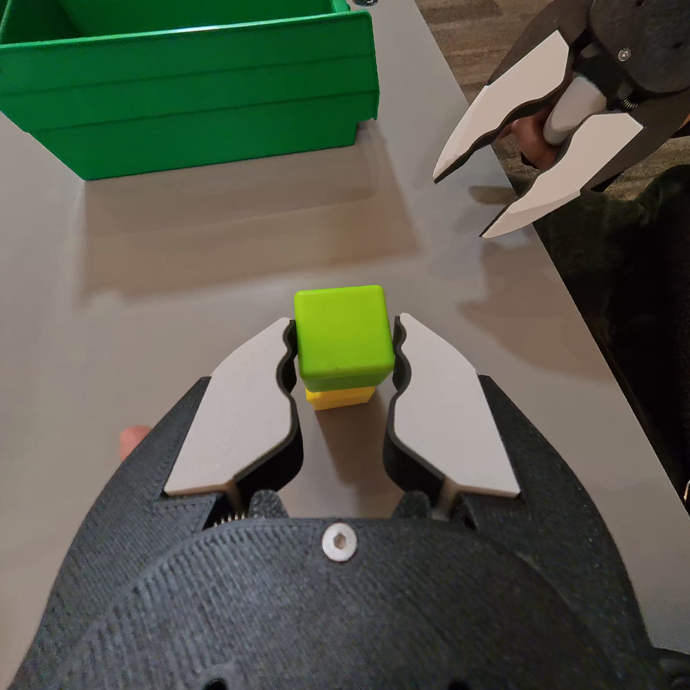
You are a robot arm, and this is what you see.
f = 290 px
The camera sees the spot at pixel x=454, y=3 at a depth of 162.9 cm.
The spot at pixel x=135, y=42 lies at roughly 18.8 cm from the camera.
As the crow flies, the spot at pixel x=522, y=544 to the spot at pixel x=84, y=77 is 34.0 cm.
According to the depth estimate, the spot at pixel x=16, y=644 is 16.5 cm from the camera.
